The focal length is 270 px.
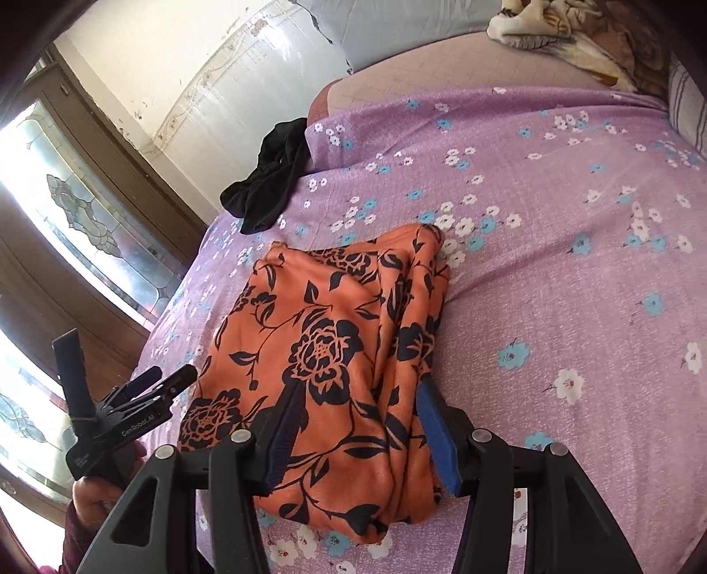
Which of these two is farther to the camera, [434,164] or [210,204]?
[210,204]

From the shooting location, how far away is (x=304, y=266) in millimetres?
266

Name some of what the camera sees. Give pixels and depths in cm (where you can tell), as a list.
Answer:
- rumpled beige patterned blanket [565, 31]
- crumpled black garment [269, 186]: 57.0 cm
- purple flowered bedsheet [552, 264]: 18.4 cm

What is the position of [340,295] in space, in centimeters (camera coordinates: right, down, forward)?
(-1.5, -1.3, 22.6)

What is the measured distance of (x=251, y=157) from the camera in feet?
2.990

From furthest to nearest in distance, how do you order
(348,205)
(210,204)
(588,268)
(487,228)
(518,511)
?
(210,204), (348,205), (487,228), (588,268), (518,511)

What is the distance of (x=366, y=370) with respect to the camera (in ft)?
0.527

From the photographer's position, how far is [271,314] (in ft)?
0.832

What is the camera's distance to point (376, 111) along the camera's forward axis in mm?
425

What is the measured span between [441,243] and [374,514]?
20.7 cm

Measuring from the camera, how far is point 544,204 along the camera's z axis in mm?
223

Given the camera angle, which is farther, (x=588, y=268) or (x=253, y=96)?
(x=253, y=96)

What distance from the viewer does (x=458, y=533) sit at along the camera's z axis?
0.358 feet

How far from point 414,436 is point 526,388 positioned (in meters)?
0.082

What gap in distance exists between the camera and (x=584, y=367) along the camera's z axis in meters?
0.129

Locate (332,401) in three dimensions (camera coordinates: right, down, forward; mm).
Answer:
(-16, 55, 160)

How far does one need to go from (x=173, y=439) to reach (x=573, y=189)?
596mm

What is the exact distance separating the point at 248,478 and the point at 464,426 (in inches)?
2.75
